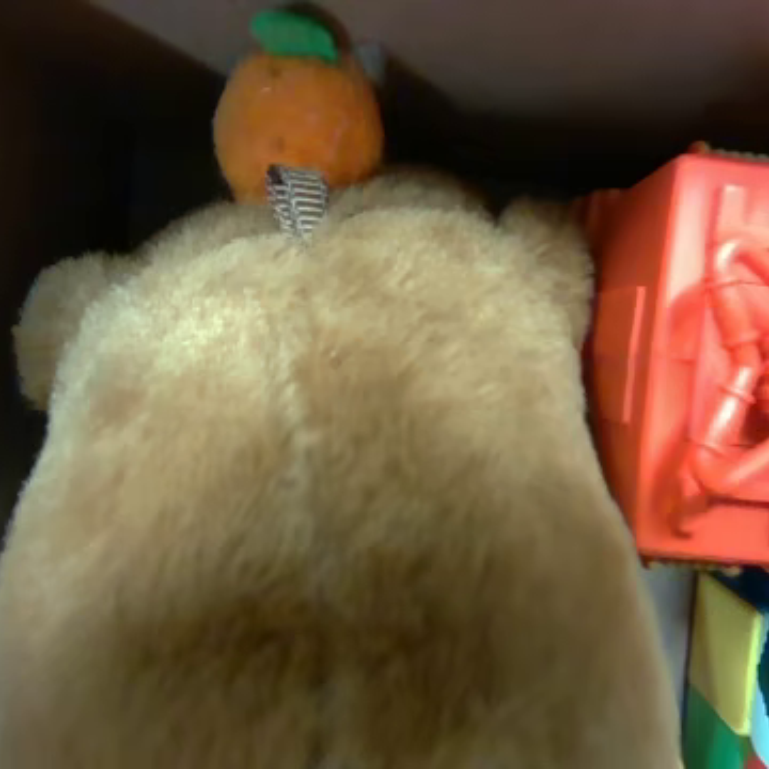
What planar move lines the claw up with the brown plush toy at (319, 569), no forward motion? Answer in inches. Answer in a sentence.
To center the brown plush toy at (319, 569) on the tool axis, the gripper moves 0.4 inches to the left and 1.2 inches up.
